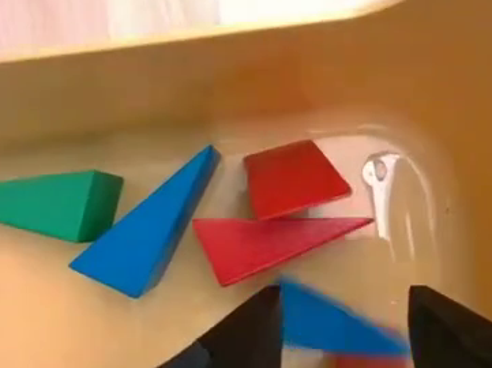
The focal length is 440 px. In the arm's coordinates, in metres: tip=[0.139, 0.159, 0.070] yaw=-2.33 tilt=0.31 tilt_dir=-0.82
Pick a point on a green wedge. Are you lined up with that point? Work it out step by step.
Green wedge: at (21, 202)
Going straight down, the gripper lands at: (326, 260)
Gap right in the image: about -0.110 m
Gap up in the image: about 0.025 m
Image right, in the arm's axes = (cos(yaw), sin(yaw)) = (cos(-2.33), sin(-2.33)) = (-0.688, -0.725)
Image up, in the arm's axes = (-sin(yaw), cos(yaw)) = (0.725, -0.688)
Move = gap right * image right + gap up * image up = -0.110 * (-0.688, -0.725) + 0.025 * (0.725, -0.688) = (0.094, 0.063) m
Target = tip + move = (0.139, 0.159) + (0.094, 0.063) = (0.233, 0.222) m
Distance to move = sqrt(0.094^2 + 0.063^2) = 0.113 m
Lined up (within 0.02 m)? 0.113 >= 0.02, so no
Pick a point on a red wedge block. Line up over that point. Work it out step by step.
Red wedge block: at (273, 240)
Going straight down, the gripper lands at: (326, 260)
Gap right in the image: about -0.020 m
Gap up in the image: about 0.013 m
Image right, in the arm's axes = (cos(yaw), sin(yaw)) = (cos(-2.33), sin(-2.33)) = (-0.688, -0.725)
Image up, in the arm's axes = (-sin(yaw), cos(yaw)) = (0.725, -0.688)
Move = gap right * image right + gap up * image up = -0.020 * (-0.688, -0.725) + 0.013 * (0.725, -0.688) = (0.023, 0.006) m
Target = tip + move = (0.139, 0.159) + (0.023, 0.006) = (0.162, 0.165) m
Distance to move = sqrt(0.023^2 + 0.006^2) = 0.024 m
Already lined up (within 0.02 m)? 0.024 >= 0.02, so no
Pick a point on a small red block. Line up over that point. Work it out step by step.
Small red block: at (295, 176)
Going straight down, the gripper lands at: (326, 260)
Gap right in the image: about -0.013 m
Gap up in the image: about 0.034 m
Image right, in the arm's axes = (cos(yaw), sin(yaw)) = (cos(-2.33), sin(-2.33)) = (-0.688, -0.725)
Image up, in the arm's axes = (-sin(yaw), cos(yaw)) = (0.725, -0.688)
Move = gap right * image right + gap up * image up = -0.013 * (-0.688, -0.725) + 0.034 * (0.725, -0.688) = (0.034, -0.014) m
Target = tip + move = (0.139, 0.159) + (0.034, -0.014) = (0.173, 0.145) m
Distance to move = sqrt(0.034^2 + (-0.014)^2) = 0.037 m
Already lined up (within 0.02 m)? 0.037 >= 0.02, so no
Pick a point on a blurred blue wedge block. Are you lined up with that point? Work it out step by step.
Blurred blue wedge block: at (334, 325)
Going straight down, the gripper lands at: (326, 260)
Gap right in the image: about 0.001 m
Gap up in the image: about -0.018 m
Image right, in the arm's axes = (cos(yaw), sin(yaw)) = (cos(-2.33), sin(-2.33)) = (-0.688, -0.725)
Image up, in the arm's axes = (-sin(yaw), cos(yaw)) = (0.725, -0.688)
Move = gap right * image right + gap up * image up = 0.001 * (-0.688, -0.725) + (-0.018) * (0.725, -0.688) = (-0.014, 0.012) m
Target = tip + move = (0.139, 0.159) + (-0.014, 0.012) = (0.125, 0.171) m
Distance to move = sqrt((-0.014)^2 + 0.012^2) = 0.018 m
Lined up (within 0.02 m)? 0.018 < 0.02, so yes
